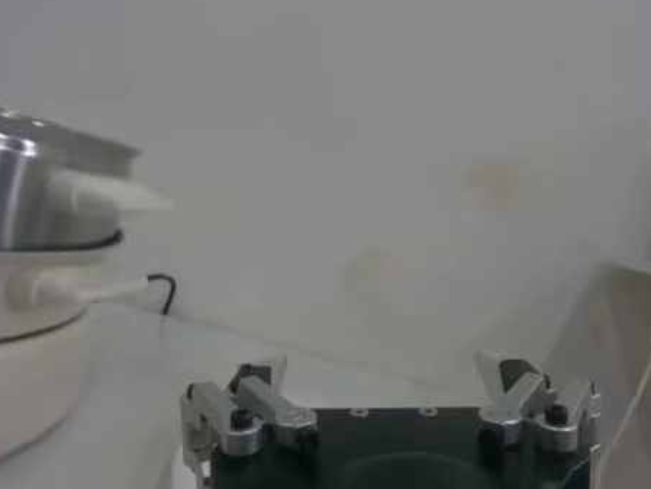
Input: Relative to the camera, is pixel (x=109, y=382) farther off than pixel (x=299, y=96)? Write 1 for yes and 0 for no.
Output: 0
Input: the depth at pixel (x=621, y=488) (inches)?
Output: 22.4 in
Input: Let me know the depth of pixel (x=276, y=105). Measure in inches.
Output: 26.1 in
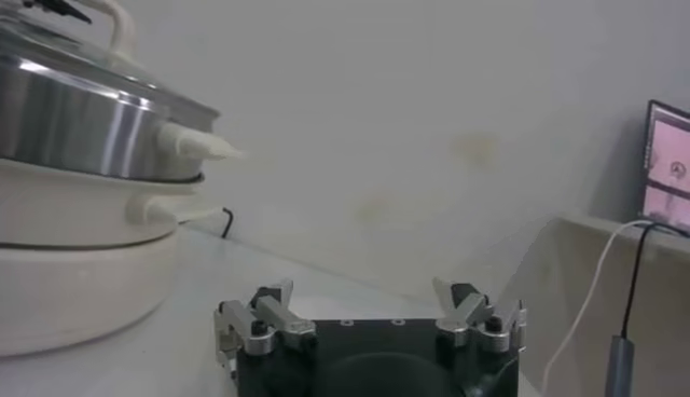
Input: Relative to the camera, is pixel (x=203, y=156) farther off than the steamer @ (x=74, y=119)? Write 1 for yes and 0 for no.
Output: 1
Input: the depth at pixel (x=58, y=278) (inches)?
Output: 10.3 in
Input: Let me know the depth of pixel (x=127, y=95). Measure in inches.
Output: 10.1 in
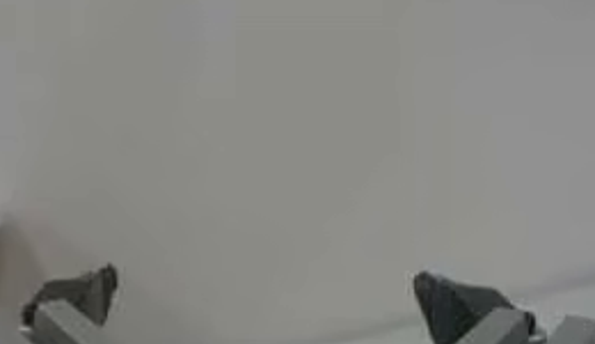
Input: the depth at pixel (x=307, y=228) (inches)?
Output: 27.3 in
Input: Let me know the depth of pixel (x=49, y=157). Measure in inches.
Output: 28.2 in
